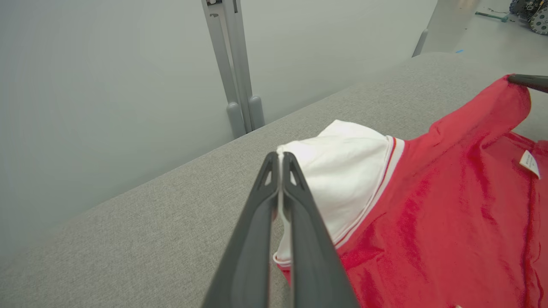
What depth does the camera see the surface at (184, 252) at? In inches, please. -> about 8.6 inches
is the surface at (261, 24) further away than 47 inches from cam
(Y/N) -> N
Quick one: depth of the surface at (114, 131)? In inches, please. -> about 18.9 inches
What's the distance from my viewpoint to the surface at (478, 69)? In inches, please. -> about 18.5 inches
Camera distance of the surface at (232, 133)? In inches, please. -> about 27.1 inches
